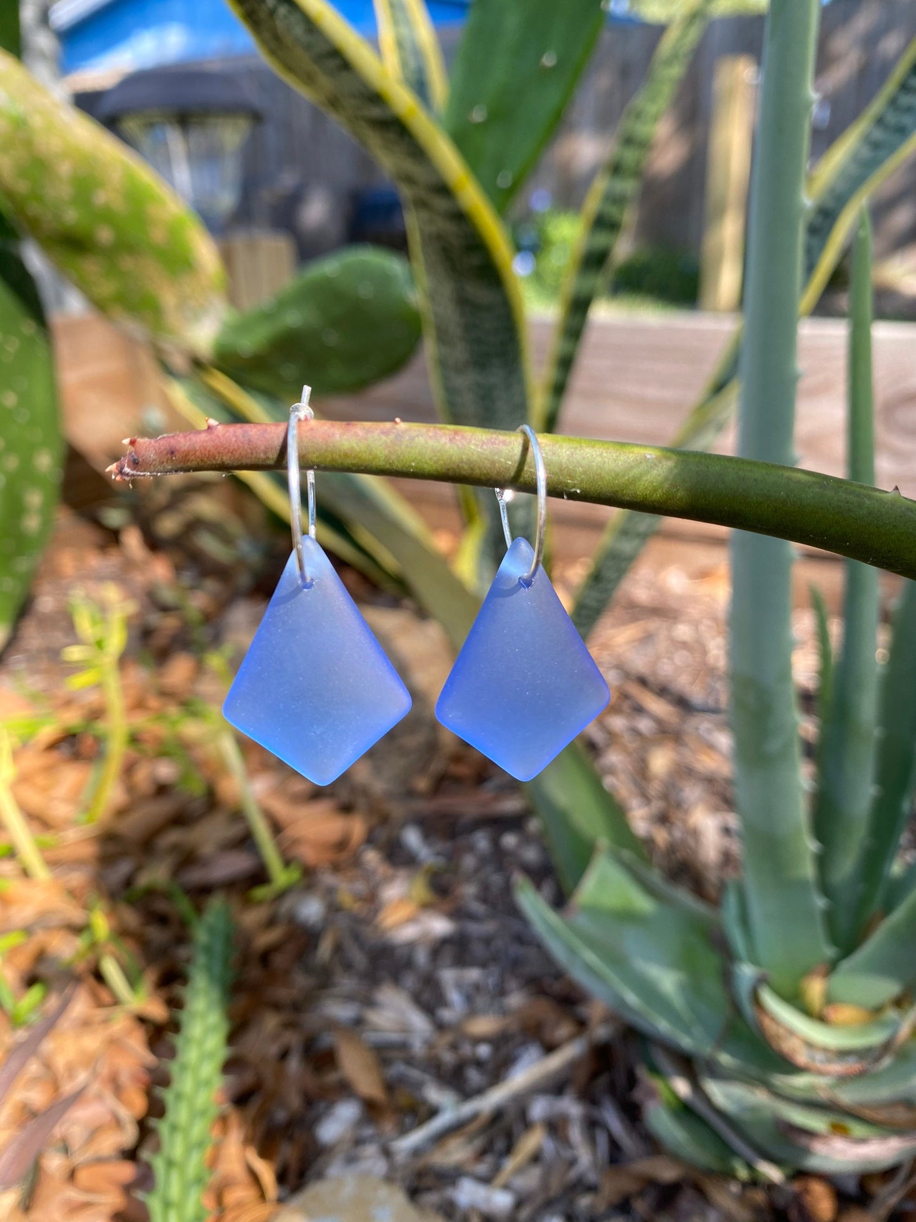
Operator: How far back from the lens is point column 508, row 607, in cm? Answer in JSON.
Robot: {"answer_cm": 15.5}
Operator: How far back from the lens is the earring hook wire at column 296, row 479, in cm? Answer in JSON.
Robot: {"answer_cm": 14.0}
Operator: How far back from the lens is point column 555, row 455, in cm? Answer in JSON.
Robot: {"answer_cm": 14.6}
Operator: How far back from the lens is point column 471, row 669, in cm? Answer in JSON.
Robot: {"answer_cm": 15.6}
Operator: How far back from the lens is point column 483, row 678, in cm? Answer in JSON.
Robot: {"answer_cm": 15.6}
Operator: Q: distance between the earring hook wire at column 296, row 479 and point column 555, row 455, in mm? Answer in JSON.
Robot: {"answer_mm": 33}
